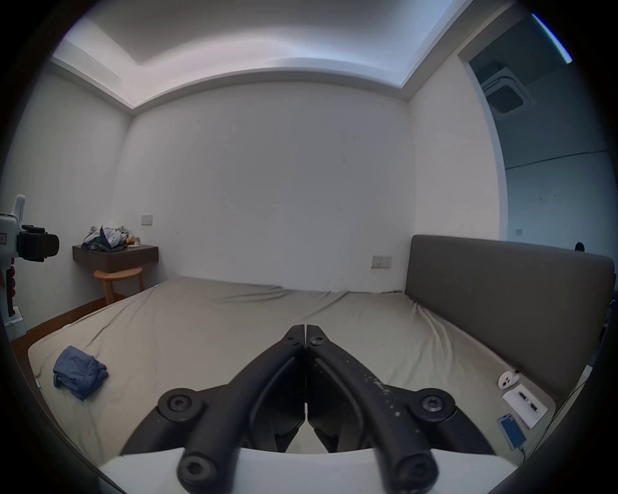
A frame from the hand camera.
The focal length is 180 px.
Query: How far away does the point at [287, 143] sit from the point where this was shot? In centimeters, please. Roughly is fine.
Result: Somewhere near 131 cm.
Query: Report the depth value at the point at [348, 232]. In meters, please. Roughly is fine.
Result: I'd estimate 1.40 m.
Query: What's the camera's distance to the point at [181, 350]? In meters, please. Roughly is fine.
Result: It's 0.51 m away.
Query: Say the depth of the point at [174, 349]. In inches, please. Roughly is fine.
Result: Roughly 20 in.
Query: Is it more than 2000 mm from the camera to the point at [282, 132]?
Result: no
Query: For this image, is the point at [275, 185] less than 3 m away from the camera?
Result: yes
